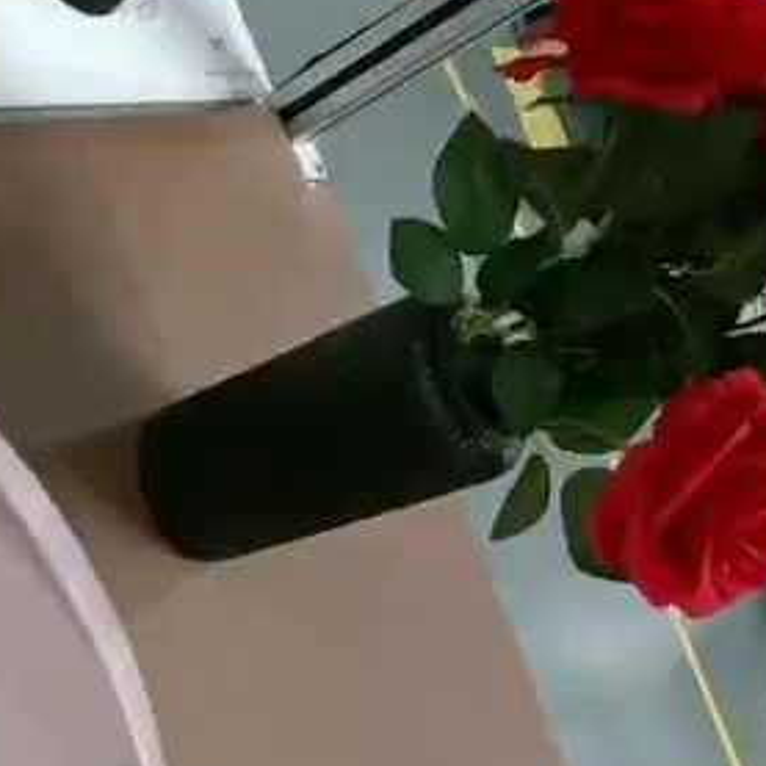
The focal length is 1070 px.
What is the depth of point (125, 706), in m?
0.15
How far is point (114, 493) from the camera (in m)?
0.57
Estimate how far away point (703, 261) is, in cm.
42.7
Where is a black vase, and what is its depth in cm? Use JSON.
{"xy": [352, 427], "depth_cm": 49.7}
